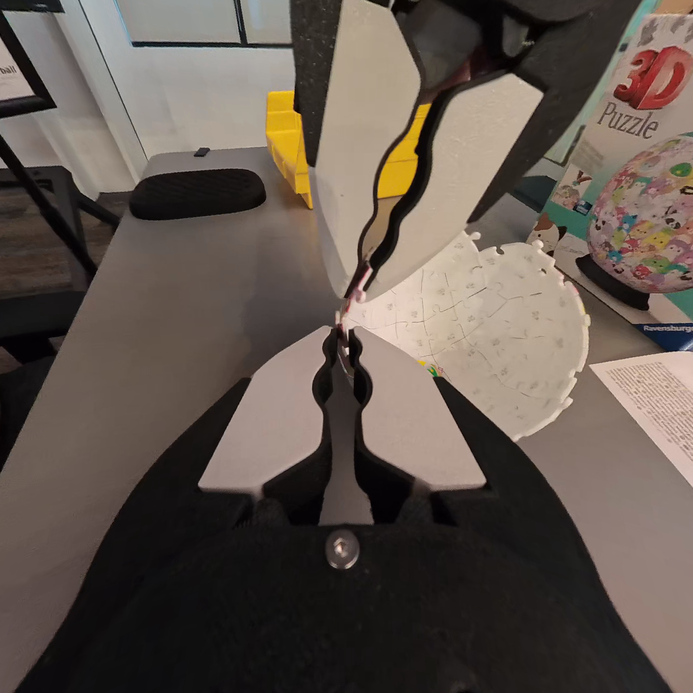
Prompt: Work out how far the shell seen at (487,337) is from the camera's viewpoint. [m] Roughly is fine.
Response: 0.19 meters

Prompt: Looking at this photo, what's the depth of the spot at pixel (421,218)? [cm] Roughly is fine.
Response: 11 centimeters

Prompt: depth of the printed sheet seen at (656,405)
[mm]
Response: 216 millimeters

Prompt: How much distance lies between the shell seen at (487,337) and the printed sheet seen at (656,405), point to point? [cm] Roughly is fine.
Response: 15 centimeters

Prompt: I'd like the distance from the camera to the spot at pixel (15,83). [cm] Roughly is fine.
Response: 56 centimeters

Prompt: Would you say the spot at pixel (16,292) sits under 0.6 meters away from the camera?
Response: no

